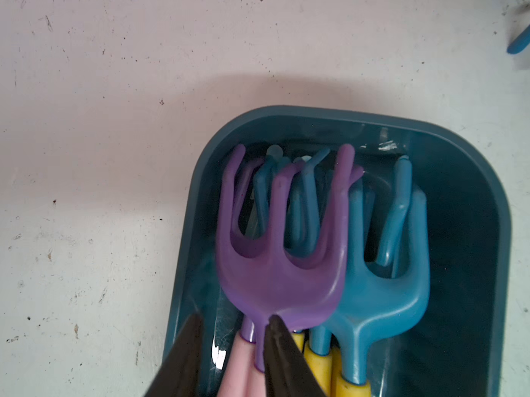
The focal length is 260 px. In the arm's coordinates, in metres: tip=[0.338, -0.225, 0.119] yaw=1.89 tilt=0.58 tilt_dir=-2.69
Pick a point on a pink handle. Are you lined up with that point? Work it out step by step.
Pink handle: pixel (231, 393)
Where the gripper would land: (239, 291)
Offset right in the image ≈ -0.005 m
Offset up in the image ≈ -0.057 m
Image right, in the arm's axes = (cos(yaw), sin(yaw)) = (cos(1.89), sin(1.89)) = (-0.314, 0.949)
Image up, in the arm's axes = (-sin(yaw), cos(yaw)) = (-0.949, -0.314)
Move = offset right × image right + offset up × image up = -0.005 × (-0.314, 0.949) + (-0.057) × (-0.949, -0.314) = (0.056, 0.013) m
Target = tip + move = (0.338, -0.225) + (0.056, 0.013) = (0.394, -0.212) m
Distance to move = √(0.056² + 0.013²) = 0.057 m
Lined up (within 0.02 m)? 0.057 ≥ 0.02, so no
